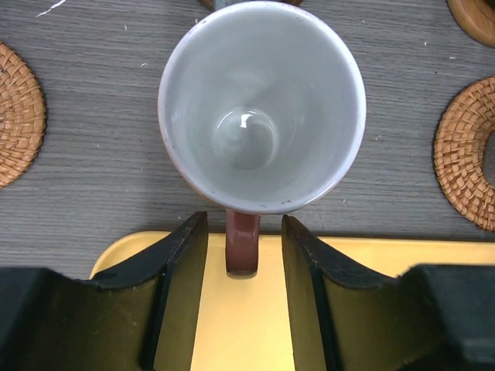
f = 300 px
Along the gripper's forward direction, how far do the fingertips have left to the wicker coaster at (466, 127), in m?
0.076 m more.

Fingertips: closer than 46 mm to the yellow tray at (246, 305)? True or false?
False

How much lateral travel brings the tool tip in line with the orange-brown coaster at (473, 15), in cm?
15.0 cm right, roughly.

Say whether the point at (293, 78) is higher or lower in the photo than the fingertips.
The point at (293, 78) is higher in the photo.

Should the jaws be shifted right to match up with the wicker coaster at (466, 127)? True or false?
True

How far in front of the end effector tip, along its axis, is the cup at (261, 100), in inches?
1.3 in or so.

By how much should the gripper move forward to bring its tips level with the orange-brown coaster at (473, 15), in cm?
The orange-brown coaster at (473, 15) is 13.1 cm ahead.

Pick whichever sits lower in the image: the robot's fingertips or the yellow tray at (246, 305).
The yellow tray at (246, 305) is lower in the image.

